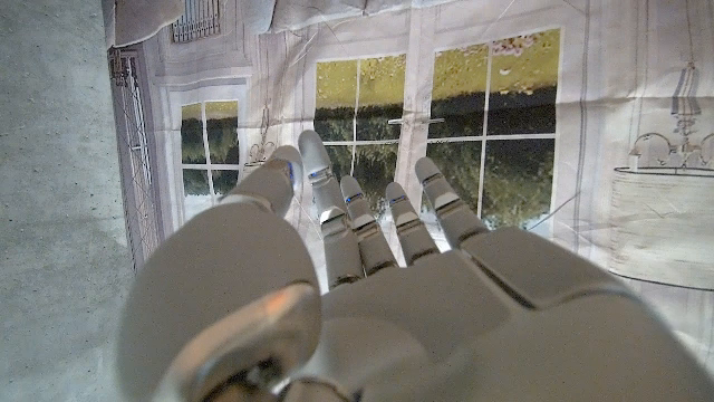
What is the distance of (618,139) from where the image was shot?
0.916 feet

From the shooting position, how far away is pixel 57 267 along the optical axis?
627 mm

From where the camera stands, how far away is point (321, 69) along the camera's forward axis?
43.1 centimetres

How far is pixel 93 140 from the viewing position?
0.664 meters

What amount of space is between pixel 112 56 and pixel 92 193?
13.34 inches

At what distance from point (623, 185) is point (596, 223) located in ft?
0.152

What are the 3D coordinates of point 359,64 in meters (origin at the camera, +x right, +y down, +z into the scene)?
(0.013, -0.217, 0.410)

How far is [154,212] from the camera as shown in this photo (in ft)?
2.055

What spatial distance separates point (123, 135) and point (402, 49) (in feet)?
2.226

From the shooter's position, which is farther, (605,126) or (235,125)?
(235,125)

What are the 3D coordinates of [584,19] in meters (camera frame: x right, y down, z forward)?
(0.282, -0.209, 0.301)

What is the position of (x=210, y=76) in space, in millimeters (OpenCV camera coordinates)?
(-300, -255, 527)

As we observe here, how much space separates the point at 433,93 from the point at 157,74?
61.3 centimetres

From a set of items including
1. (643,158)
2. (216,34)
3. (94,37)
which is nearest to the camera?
(643,158)

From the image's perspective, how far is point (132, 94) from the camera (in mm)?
583

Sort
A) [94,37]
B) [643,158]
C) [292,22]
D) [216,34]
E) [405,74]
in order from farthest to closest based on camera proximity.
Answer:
[94,37] > [216,34] > [292,22] > [405,74] > [643,158]

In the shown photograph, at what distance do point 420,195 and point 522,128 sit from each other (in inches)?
5.79

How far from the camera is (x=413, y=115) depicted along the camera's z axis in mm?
380

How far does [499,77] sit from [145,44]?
0.723 meters

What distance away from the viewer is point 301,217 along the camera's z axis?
45.6 centimetres

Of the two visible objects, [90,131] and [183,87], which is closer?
[183,87]

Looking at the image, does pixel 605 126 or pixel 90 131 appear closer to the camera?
pixel 605 126

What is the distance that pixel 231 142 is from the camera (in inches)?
20.86
